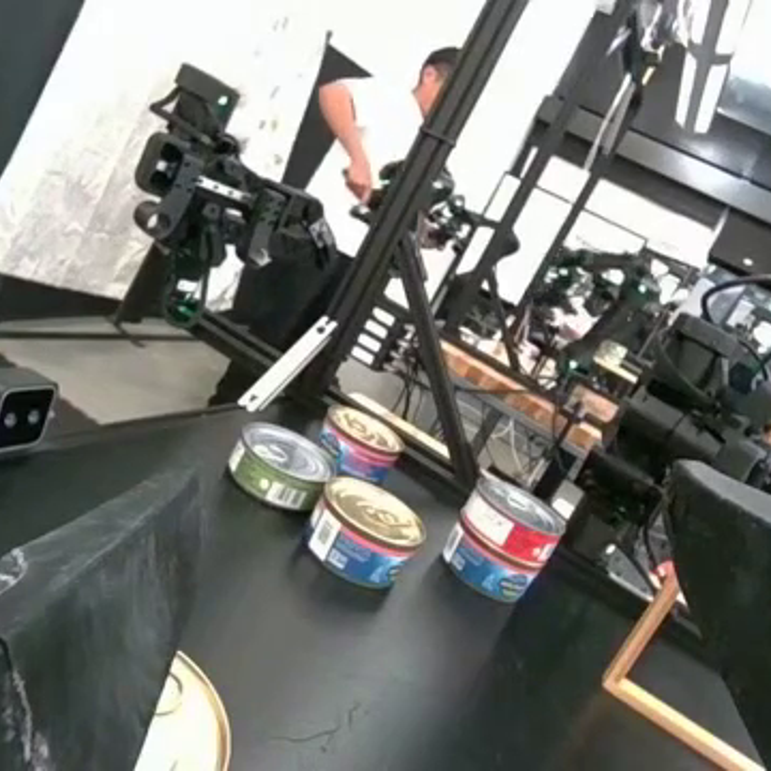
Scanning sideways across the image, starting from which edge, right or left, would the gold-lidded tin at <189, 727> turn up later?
right
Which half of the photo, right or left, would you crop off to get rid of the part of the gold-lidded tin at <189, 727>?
left
